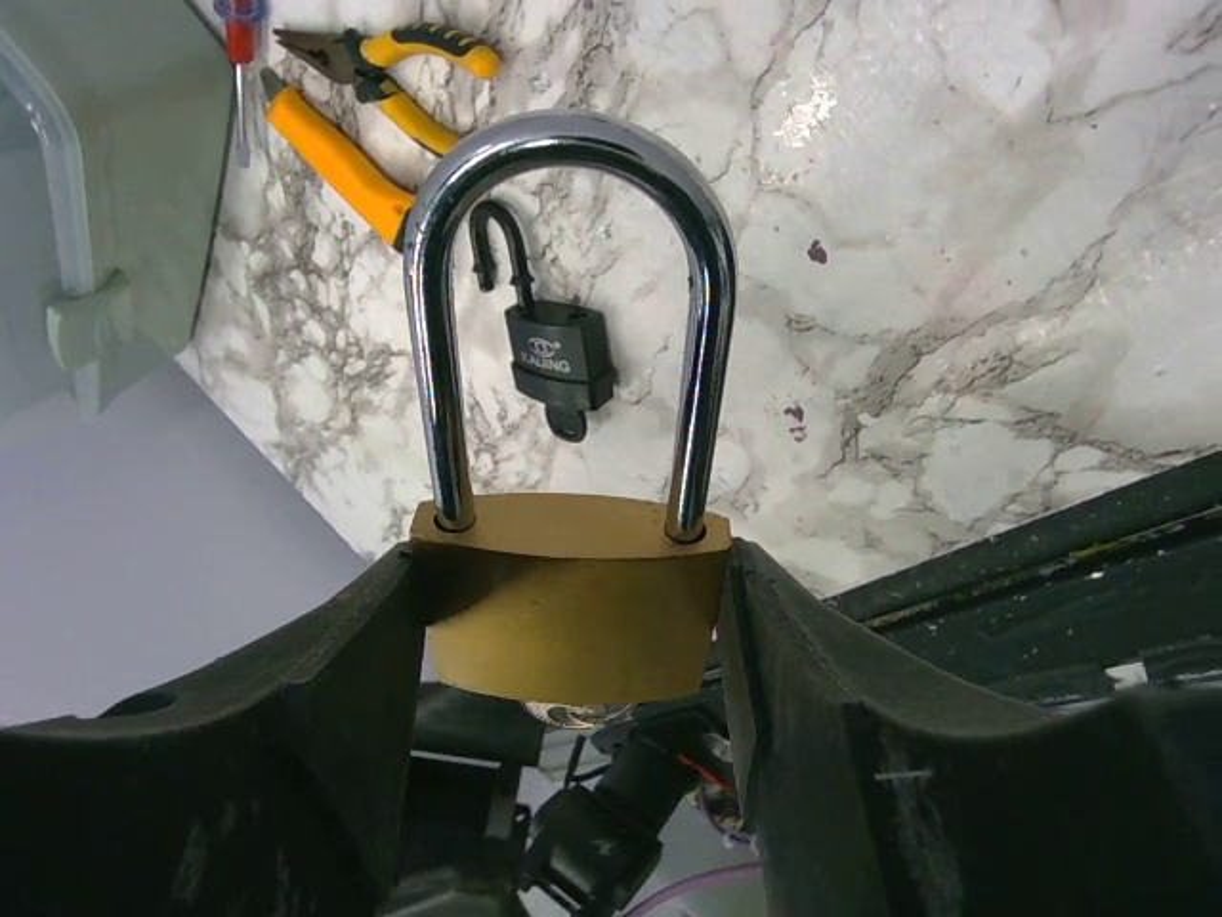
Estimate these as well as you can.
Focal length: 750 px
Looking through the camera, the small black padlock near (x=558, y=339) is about thirty-seven centimetres away.
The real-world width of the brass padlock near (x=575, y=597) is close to five centimetres.
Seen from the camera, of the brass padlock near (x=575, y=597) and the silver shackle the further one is the brass padlock.
